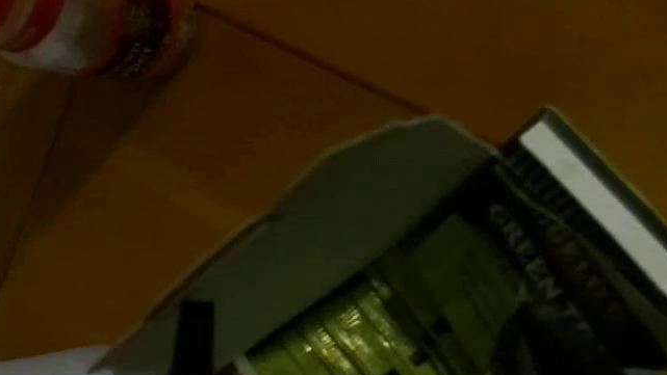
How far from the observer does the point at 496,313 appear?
243 millimetres

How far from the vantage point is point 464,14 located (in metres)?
0.297

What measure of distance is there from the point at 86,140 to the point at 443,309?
0.187 m

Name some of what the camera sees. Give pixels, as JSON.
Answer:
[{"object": "open box", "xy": [326, 214]}]

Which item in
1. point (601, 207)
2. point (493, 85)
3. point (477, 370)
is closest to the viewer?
point (601, 207)

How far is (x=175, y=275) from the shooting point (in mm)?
335

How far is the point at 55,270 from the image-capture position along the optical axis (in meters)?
0.354

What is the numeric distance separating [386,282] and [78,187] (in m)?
0.166

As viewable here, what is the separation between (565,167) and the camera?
203 millimetres

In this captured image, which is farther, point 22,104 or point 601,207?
point 22,104

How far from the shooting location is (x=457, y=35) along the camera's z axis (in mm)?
298

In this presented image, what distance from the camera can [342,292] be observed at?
263mm

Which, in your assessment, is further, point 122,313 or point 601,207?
point 122,313

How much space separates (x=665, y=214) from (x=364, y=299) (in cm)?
10.6

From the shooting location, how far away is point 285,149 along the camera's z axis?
0.319 metres

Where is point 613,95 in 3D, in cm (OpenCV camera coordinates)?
(9.5, -3.1, 28.3)

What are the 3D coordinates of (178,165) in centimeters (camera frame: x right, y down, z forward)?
(-6.9, -1.0, 33.4)

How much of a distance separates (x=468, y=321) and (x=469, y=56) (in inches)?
4.03
